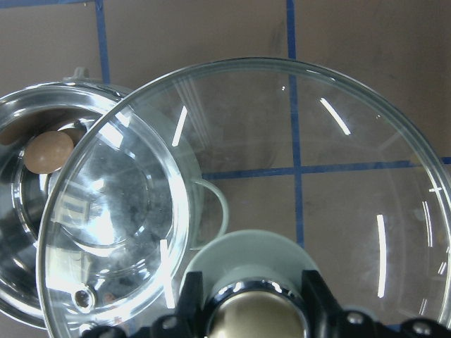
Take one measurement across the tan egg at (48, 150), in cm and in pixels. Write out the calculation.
Real size ~ 5.7 cm
Endpoints: (29, 170), (65, 134)
Size in pixels = sqrt((65 - 29)**2 + (170 - 134)**2) = 51 px
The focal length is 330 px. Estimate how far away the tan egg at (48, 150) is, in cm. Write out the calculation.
Depth = focal length * real size / size in pixels = 330 * 5.7 / 51 = 36.9 cm
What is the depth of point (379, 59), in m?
0.419
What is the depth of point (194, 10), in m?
0.411
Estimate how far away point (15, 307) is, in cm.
32.1
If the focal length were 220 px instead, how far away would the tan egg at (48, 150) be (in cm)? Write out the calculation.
Depth = focal length * real size / size in pixels = 220 * 5.7 / 51 = 24.6 cm
